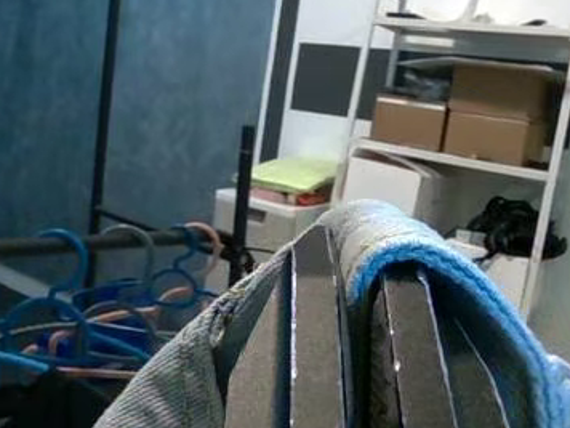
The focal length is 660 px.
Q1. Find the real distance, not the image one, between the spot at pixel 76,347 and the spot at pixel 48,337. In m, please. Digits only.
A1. 0.037

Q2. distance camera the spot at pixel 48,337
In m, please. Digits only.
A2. 0.644

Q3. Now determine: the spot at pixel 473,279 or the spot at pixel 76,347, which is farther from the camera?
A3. spot at pixel 76,347

